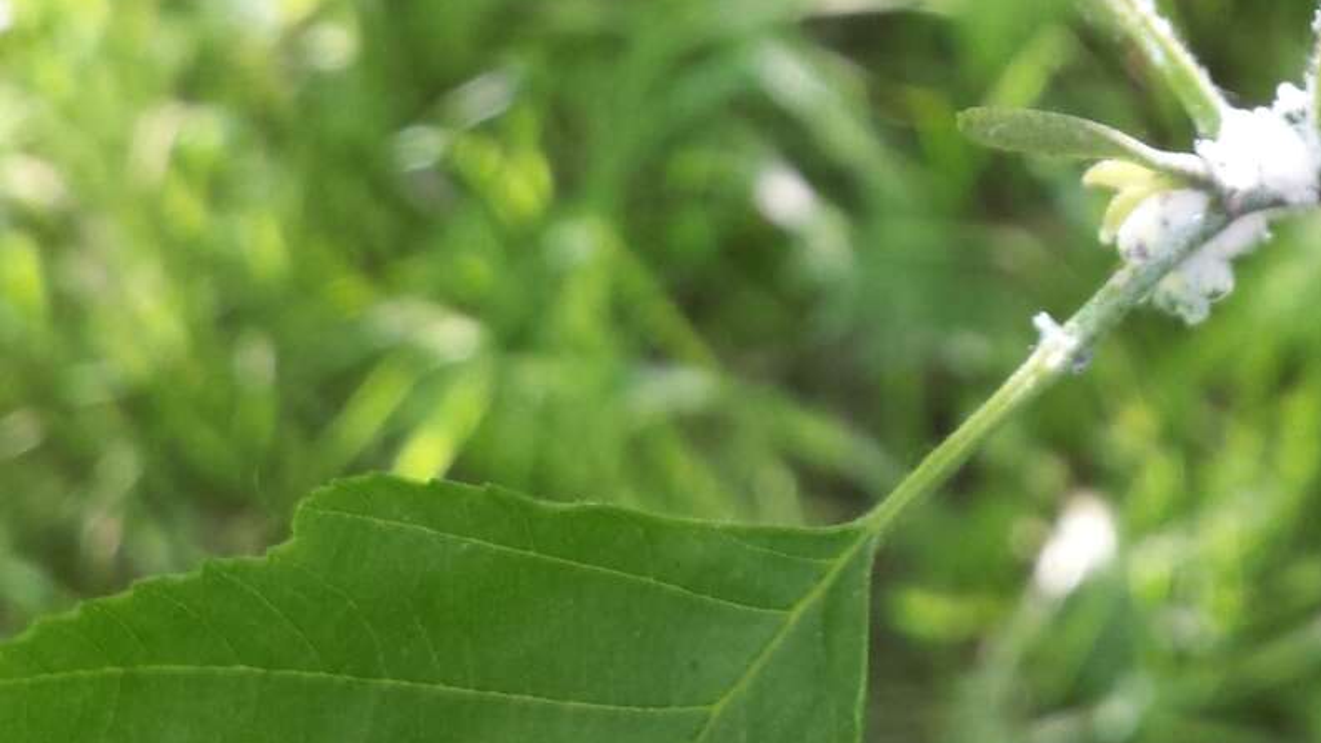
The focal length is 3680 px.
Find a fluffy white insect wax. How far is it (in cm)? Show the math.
Location: (1241, 177)
Edges: (1155, 304), (1310, 102)
Apparent size = √((1310 − 1155)² + (304 − 102)²) = 255 px
True size ≈ 1.9 cm
Depth = focal length × true size ÷ apparent size = 3680 × 1.9 ÷ 255 = 27.4 cm
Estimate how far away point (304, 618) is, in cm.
25.2
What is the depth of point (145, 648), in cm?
25.0
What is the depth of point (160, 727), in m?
0.251
